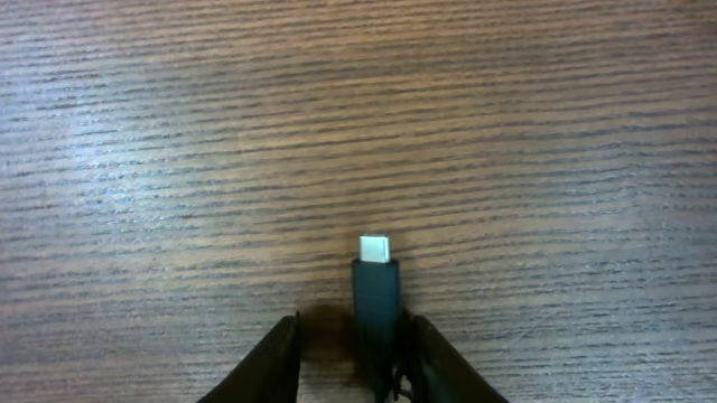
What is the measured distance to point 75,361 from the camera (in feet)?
0.322

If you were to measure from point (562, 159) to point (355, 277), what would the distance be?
62mm

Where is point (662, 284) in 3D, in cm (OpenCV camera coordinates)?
(8.2, 2.2, 9.5)

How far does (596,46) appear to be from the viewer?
93 millimetres

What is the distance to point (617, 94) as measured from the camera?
3.67 inches

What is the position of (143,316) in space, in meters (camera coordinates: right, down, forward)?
(-0.057, 0.031, 0.097)

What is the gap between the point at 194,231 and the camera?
96 mm

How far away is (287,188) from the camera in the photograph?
95mm

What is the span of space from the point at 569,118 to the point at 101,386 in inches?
5.69

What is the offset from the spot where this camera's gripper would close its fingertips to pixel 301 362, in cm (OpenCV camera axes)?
(-1.4, 0.9, 0.3)

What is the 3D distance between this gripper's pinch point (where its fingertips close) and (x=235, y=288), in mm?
34

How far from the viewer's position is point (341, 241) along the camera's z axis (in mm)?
96

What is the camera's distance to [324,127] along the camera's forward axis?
0.310ft

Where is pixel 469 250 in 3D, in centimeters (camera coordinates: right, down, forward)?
(3.0, 1.3, 9.5)

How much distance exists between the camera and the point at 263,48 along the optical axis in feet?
0.307

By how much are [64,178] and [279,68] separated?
64 millimetres

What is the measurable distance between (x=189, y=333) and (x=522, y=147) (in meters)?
0.101

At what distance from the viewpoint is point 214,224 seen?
0.314 ft

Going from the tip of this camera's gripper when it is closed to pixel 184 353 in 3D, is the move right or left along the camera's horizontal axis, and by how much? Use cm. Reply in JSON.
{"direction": "left", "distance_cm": 4.6}

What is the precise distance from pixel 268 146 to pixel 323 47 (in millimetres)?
29

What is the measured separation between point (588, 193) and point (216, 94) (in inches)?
3.96
